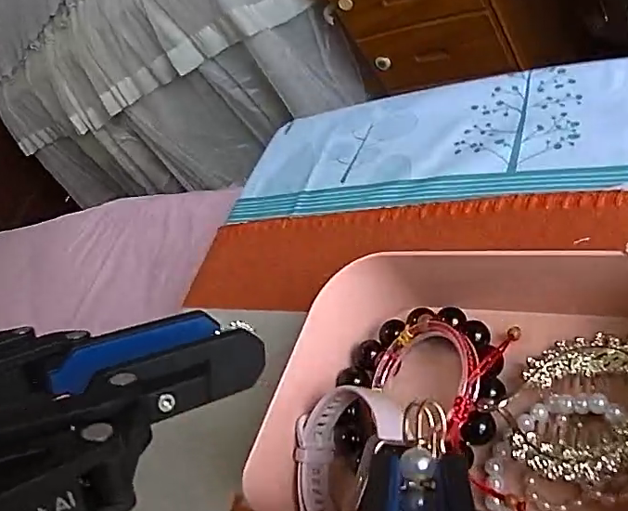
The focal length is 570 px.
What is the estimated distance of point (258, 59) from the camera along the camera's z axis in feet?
3.939

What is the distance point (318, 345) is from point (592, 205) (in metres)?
0.153

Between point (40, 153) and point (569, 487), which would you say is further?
point (40, 153)

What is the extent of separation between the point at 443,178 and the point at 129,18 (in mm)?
1213

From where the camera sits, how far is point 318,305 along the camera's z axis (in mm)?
268

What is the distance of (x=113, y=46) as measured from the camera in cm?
137.3

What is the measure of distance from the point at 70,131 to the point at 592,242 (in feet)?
6.188

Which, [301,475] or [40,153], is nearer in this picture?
[301,475]

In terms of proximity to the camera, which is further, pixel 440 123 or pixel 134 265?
pixel 134 265

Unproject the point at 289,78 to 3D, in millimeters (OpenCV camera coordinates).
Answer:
(-63, -397, 1238)

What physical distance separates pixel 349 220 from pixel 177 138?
1282 millimetres

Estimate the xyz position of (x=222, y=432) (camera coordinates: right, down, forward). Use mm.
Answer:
(-57, 102, 322)

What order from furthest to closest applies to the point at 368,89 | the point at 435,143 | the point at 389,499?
the point at 368,89, the point at 435,143, the point at 389,499

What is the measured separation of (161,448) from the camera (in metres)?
0.346

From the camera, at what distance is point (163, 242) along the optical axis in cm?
79.5

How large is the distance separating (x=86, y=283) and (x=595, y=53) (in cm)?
109.7

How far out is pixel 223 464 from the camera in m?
0.308

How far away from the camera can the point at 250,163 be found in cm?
154.3

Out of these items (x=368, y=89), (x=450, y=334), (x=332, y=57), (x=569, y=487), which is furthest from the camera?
(x=368, y=89)

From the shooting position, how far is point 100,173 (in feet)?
6.573

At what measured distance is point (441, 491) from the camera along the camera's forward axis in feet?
0.323

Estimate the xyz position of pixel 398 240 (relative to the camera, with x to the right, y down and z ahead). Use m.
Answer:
(0.049, -0.009, 0.328)

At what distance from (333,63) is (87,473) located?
1322 millimetres
